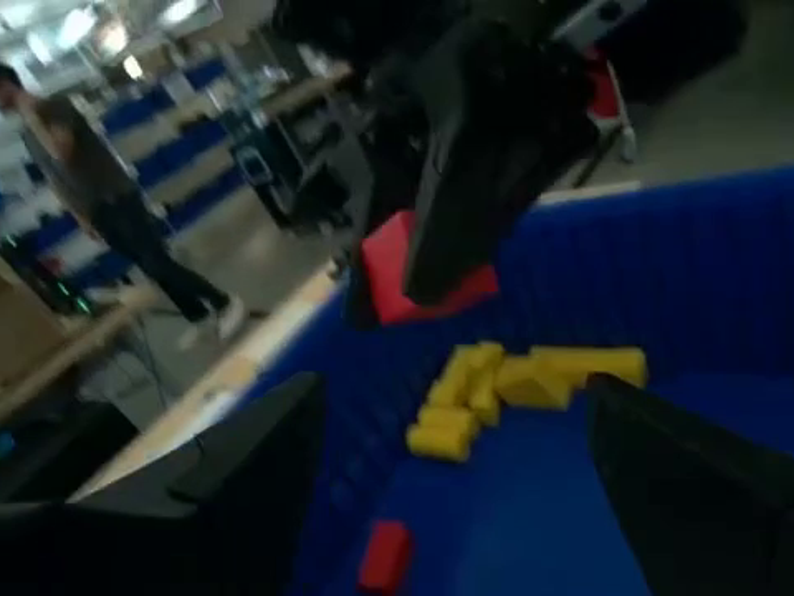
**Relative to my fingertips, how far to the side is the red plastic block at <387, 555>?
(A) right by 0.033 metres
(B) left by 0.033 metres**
B

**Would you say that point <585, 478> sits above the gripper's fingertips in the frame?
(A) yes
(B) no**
B

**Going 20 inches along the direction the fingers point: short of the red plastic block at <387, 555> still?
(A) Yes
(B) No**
B

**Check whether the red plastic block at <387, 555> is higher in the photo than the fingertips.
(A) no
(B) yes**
A

